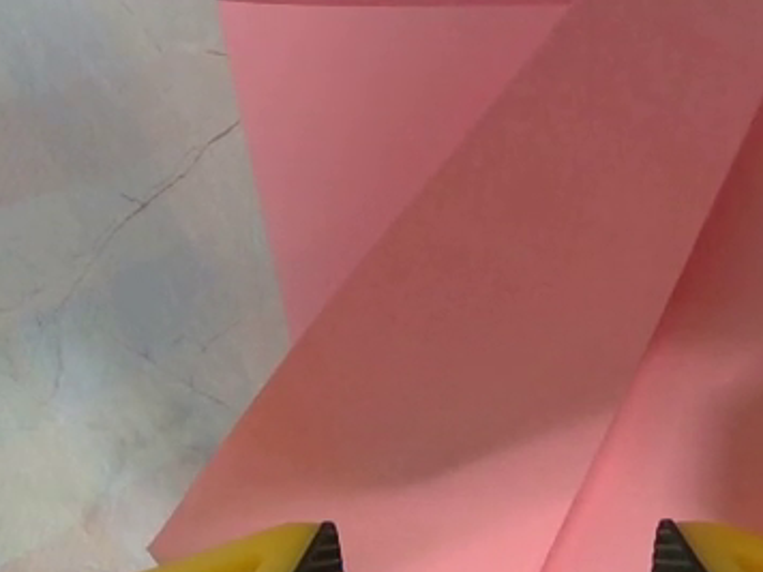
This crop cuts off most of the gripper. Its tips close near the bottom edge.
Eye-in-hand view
Robot: what's my move to the paper located at (667, 288) in my own frame, on all axes?
Answer: right 1.8 cm, up 2.8 cm, forward 1.2 cm
